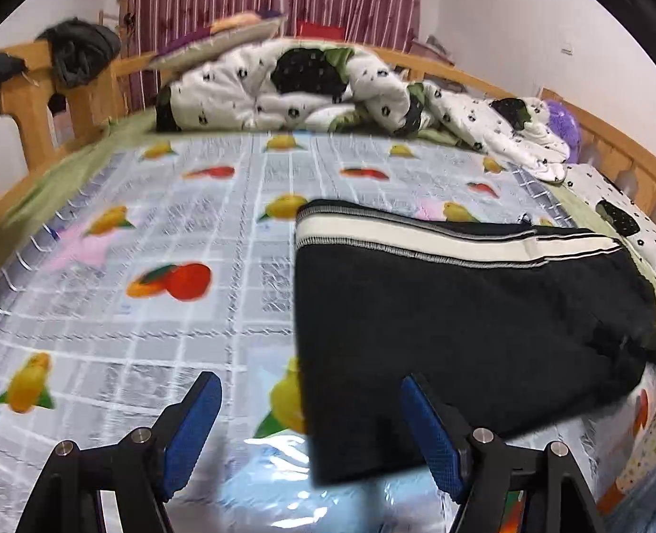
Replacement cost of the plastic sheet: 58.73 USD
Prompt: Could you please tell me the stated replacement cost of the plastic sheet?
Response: 58.73 USD

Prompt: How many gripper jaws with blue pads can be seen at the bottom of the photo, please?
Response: Two jaws

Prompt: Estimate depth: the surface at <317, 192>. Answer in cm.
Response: 39 cm or so.

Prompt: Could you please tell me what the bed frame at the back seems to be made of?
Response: It seems to be made of wood.

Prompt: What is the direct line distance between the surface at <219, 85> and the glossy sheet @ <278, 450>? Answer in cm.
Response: approx 70 cm

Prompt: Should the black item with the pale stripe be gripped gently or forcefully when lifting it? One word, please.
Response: Gently

